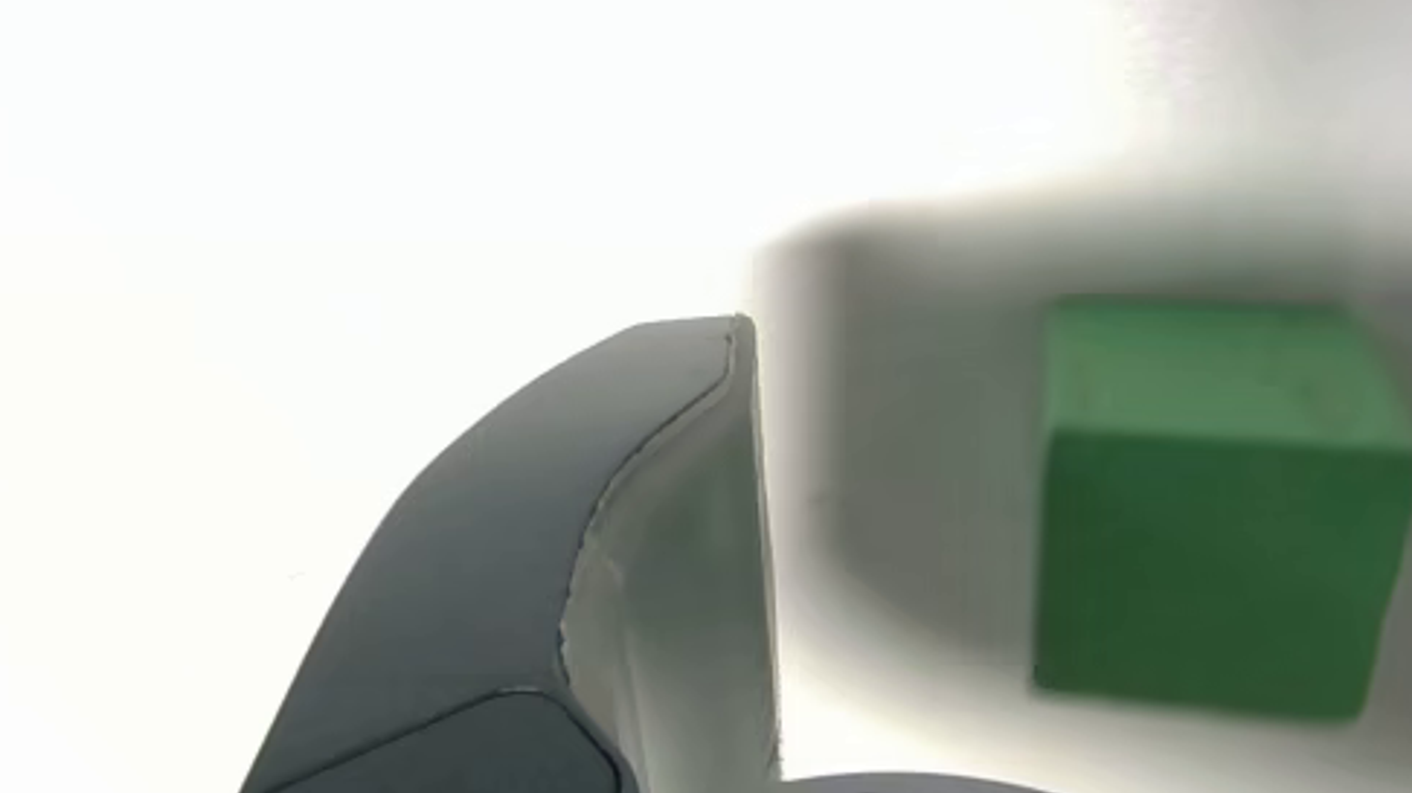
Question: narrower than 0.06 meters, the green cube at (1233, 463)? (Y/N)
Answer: Y

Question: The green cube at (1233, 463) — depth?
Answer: The green cube at (1233, 463) has a depth from the camera of 0.127 meters.

